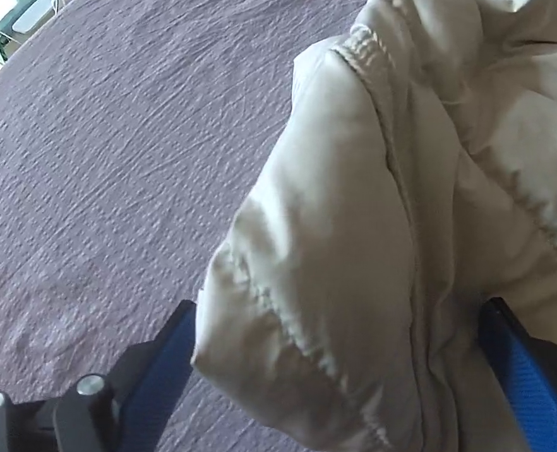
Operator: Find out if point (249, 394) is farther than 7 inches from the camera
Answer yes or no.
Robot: No.
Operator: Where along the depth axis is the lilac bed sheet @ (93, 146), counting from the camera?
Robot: About 7.4 inches.
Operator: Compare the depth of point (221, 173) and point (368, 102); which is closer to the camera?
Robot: Point (368, 102).
